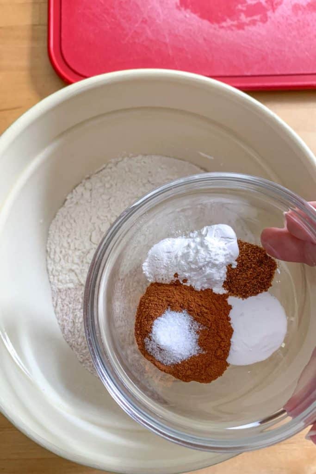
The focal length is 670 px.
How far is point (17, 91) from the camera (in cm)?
37.3
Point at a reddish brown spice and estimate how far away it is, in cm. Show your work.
Pixel: (203, 314)
Endpoints: (150, 284), (225, 370)
Span in pixels = sqrt((225 - 150)^2 + (370 - 284)^2) = 114 px
Actual span ≈ 5.4 cm
Depth = focal length * actual span / span in pixels = 670 * 5.4 / 114 = 31.7 cm
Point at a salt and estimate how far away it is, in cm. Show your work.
Pixel: (174, 337)
Endpoints: (154, 357), (193, 319)
Span in pixels = sqrt((193 - 154)^2 + (357 - 319)^2) = 54 px
Actual span ≈ 2.6 cm
Depth = focal length * actual span / span in pixels = 670 * 2.6 / 54 = 32.3 cm
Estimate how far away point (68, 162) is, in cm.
36.4
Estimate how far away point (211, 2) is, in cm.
37.9
